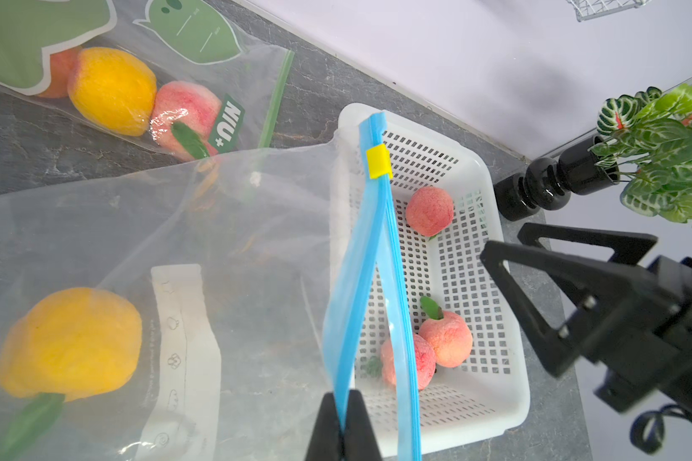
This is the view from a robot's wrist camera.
Q1. Would a robot that believes the yellow fruit seen at (110, 83) is further right than the pink fruit seen at (430, 207) in this view be mistaken?
A1. Yes

Q2. Would a gripper starting at the left edge of the image have more or less risk of hitting the yellow fruit seen at (110, 83) than one at the right edge?
A2. More

Q3. If a point cloud filter discards everything nearer than a cutoff distance, which of the pink fruit seen at (430, 207) or the yellow fruit seen at (110, 83) could survive while the other is cut?
A3. The pink fruit

Q4. Which way should the camera turn, right or left, for the dinosaur-print bag seen at (147, 67) to leave the frame before whatever is at the centre of the current view does?
A4. Right

Q5. Moving your eyes downward from the top of the picture, which do you hit first: the yellow fruit seen at (110, 83) or the pink fruit seen at (430, 207)?
A5. The yellow fruit

